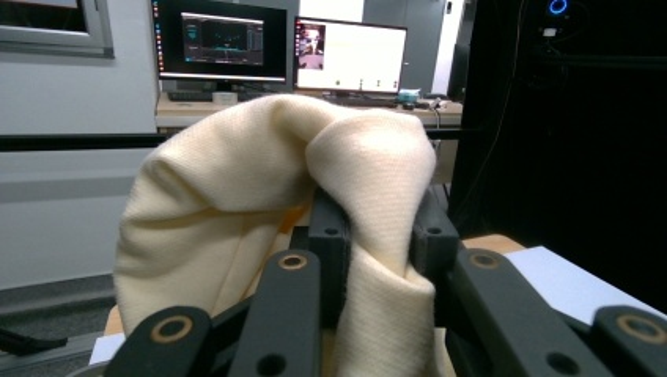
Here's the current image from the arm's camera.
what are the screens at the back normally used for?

They're normally used to display output from a computer.

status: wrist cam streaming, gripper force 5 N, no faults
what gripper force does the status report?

The status reports a gripper force of 5 N.

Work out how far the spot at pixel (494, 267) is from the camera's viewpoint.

Roughly 70 mm from the viewpoint.

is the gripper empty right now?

No, it isn't.

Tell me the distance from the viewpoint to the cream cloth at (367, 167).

The cream cloth at (367, 167) sits about 84 mm away.

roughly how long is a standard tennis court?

A standard tennis court is about 23.8 metres long.

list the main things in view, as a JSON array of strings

["cream cloth", "black gripper fingers", "two monitors", "desk", "white paper", "window"]

